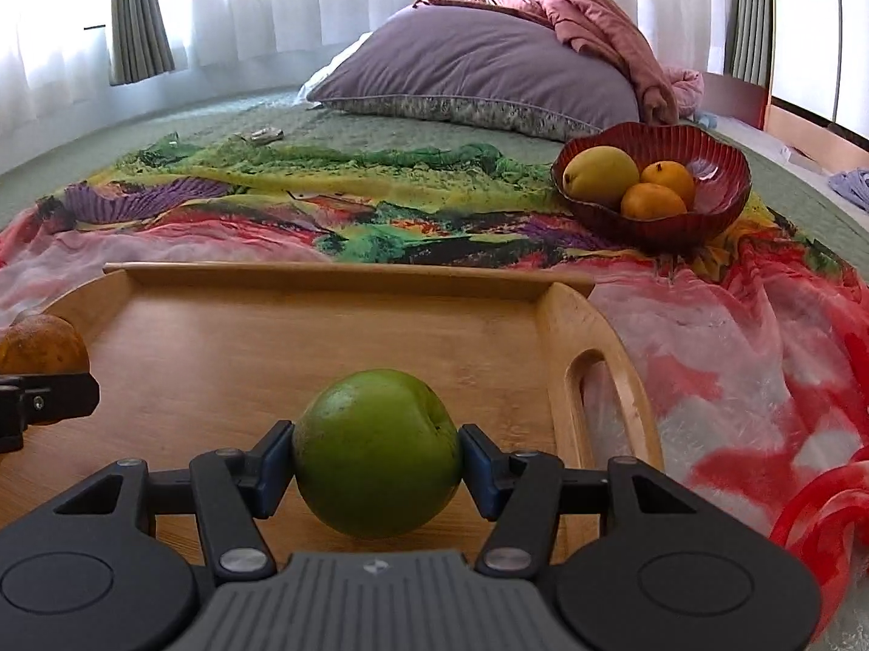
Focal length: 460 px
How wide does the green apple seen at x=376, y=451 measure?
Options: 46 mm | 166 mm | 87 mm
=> 46 mm
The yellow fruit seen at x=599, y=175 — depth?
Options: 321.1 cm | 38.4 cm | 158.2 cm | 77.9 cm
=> 38.4 cm
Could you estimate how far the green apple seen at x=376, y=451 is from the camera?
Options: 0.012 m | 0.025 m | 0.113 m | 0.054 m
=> 0.113 m
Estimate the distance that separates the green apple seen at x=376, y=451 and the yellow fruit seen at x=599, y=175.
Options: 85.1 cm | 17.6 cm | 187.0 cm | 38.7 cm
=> 38.7 cm
